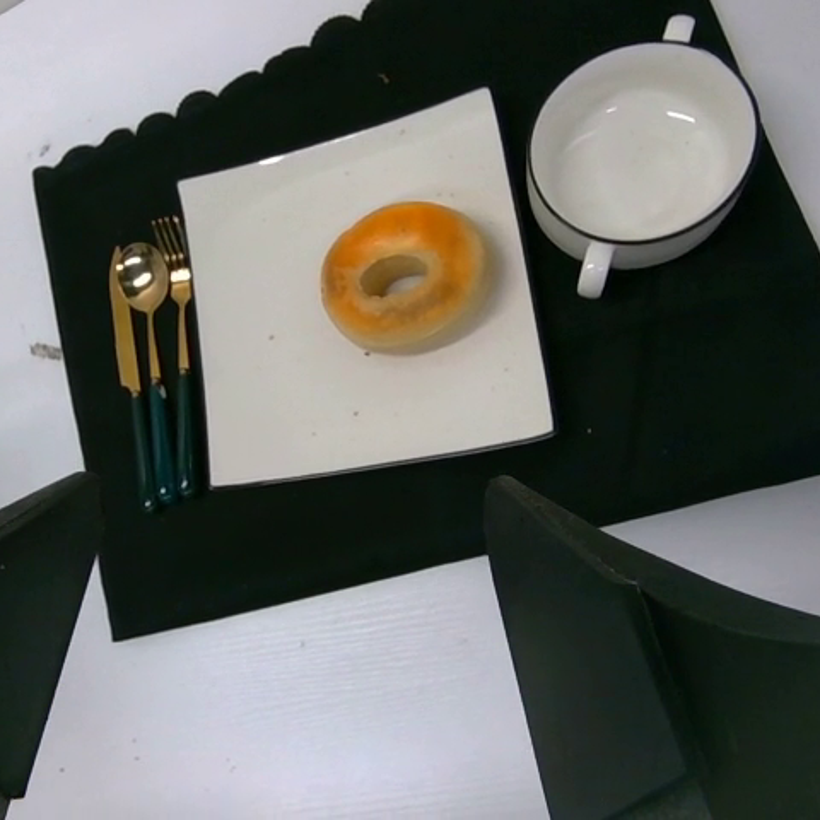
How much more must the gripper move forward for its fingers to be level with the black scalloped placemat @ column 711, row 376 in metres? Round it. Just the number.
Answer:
0.16
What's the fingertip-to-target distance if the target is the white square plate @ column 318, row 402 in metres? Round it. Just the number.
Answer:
0.27
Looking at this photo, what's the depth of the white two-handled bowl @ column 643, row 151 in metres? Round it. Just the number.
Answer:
0.36
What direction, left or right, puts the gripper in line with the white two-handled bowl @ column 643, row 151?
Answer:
right
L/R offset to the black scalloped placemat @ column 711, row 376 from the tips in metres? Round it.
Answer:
right: 0.21
